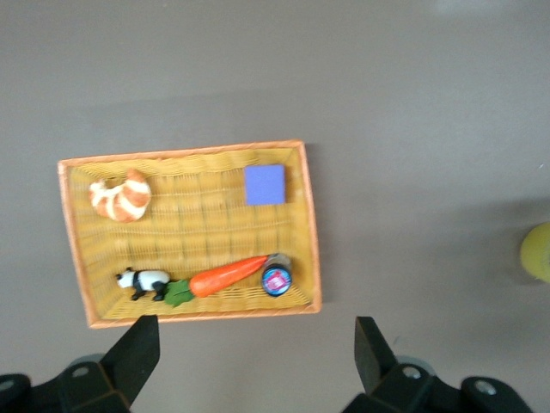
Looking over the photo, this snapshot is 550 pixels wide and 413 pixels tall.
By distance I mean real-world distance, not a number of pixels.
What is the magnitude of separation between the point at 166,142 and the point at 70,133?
170 millimetres

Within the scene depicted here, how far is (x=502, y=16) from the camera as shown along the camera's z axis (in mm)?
558

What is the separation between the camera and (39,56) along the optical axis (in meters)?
0.568

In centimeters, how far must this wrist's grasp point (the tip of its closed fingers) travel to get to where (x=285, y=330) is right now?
48.7

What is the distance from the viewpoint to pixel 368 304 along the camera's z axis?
2.022 feet

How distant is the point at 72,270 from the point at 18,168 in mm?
206

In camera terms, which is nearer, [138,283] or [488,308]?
[138,283]

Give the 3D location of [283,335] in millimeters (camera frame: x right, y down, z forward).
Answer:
(10, 234, 624)

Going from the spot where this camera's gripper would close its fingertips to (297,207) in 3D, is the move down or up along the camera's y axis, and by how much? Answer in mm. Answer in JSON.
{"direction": "up", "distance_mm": 66}

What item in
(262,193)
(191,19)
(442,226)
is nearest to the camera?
(262,193)

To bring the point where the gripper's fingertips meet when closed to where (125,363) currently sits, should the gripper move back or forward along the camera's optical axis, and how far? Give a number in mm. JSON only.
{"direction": "back", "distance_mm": 46}

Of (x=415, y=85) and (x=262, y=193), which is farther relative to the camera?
(x=415, y=85)

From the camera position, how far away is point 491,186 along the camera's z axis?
0.591m

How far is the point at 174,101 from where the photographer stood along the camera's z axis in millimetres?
576

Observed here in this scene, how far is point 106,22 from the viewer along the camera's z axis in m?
0.561

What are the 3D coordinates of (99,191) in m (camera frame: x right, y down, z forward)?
(-0.300, -0.031, 0.556)

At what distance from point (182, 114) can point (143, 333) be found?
507 millimetres

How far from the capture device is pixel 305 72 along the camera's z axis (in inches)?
22.41

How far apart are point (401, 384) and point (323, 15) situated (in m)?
0.598

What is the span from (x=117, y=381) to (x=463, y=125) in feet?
2.086

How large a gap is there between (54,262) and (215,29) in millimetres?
509

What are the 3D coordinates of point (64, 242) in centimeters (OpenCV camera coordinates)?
(-39.2, 5.9, 60.6)

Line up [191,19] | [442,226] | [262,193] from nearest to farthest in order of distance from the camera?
[262,193]
[191,19]
[442,226]

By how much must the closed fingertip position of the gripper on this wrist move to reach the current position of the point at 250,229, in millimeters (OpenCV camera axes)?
(-38, -28, 429)

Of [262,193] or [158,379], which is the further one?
[158,379]

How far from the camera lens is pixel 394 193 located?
59.3cm

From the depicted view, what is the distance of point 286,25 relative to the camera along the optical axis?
1.838 ft
